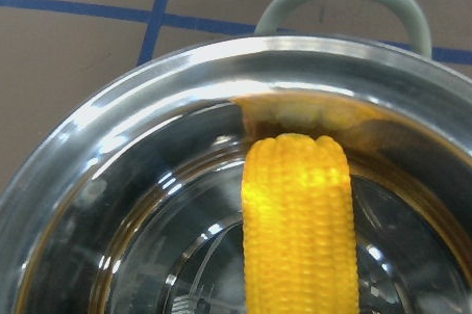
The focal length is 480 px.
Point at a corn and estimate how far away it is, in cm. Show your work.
Position in the image: (300, 259)
Endpoints: (245, 278), (356, 272)
Span in the image = √((356 - 245)² + (278 - 272)²) = 111 px
True span ≈ 4.8 cm
Distance = focal length × true span / span in the image = 480 × 4.8 / 111 = 20.8 cm
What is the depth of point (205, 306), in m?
0.27
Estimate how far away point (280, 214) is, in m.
0.21
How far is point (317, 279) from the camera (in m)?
0.20
